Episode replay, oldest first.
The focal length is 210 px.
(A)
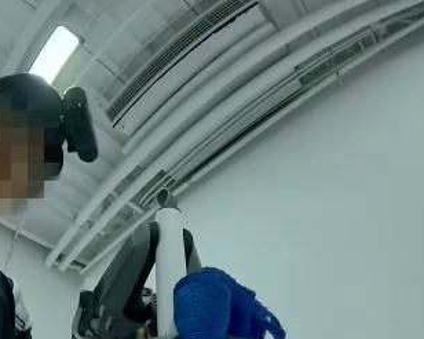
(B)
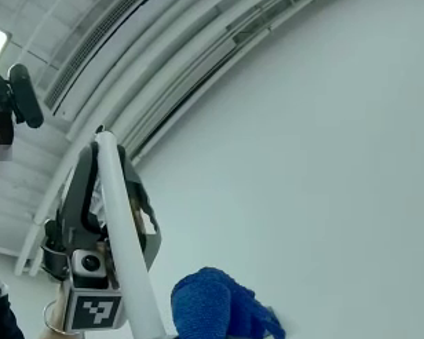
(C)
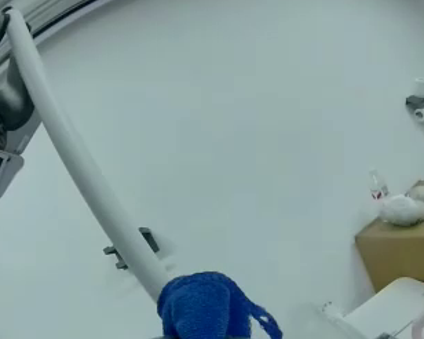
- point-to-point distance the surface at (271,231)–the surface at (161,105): 0.73 metres
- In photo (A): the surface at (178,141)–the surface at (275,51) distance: 0.95 metres
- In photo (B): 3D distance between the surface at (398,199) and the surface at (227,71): 1.51 metres
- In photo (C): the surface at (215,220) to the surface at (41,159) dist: 0.92 metres
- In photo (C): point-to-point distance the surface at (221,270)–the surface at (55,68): 1.47 metres
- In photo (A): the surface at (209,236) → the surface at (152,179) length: 0.80 metres
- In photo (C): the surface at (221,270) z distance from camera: 0.72 metres
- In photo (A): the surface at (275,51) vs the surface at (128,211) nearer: The surface at (275,51)
